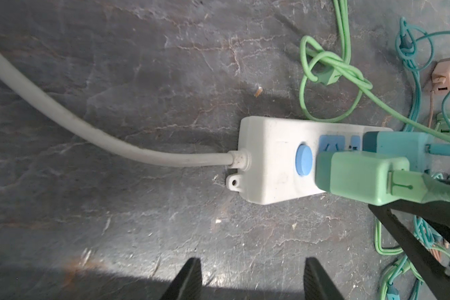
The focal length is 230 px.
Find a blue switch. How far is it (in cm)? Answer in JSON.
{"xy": [304, 160], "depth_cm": 15.2}
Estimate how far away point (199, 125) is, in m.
0.141
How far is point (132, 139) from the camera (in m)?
0.119
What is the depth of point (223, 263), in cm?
15.7
